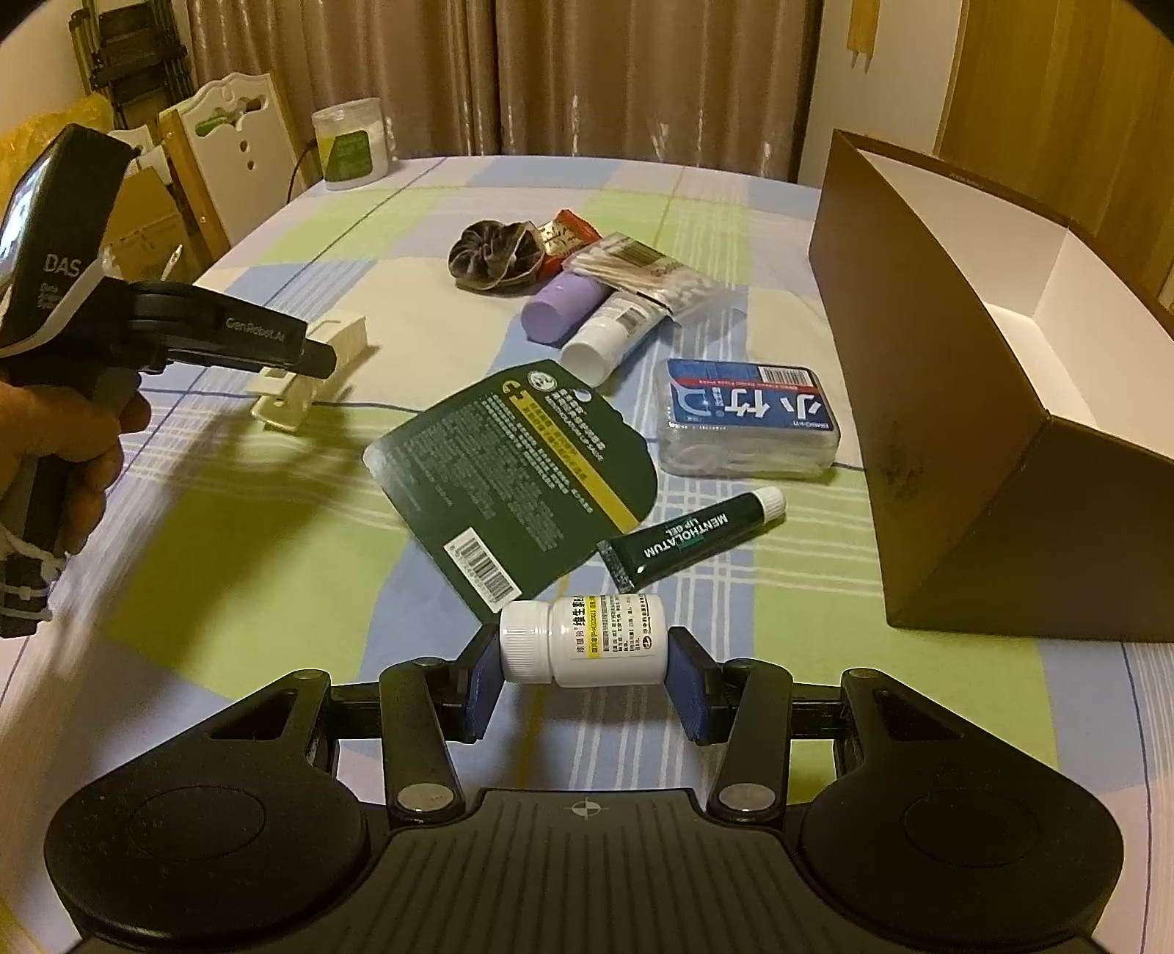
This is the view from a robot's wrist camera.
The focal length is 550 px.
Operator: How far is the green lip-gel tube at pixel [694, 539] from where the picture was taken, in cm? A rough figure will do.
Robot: 22 centimeters
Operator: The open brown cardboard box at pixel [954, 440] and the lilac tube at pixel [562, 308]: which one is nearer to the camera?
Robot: the open brown cardboard box
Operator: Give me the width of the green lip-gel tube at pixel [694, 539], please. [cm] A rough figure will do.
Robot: 2 centimeters
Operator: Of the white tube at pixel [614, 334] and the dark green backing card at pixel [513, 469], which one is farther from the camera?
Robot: the white tube
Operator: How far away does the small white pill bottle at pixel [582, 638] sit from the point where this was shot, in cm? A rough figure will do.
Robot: 14 centimeters
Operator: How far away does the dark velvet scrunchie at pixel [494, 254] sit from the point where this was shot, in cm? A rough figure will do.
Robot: 33 centimeters
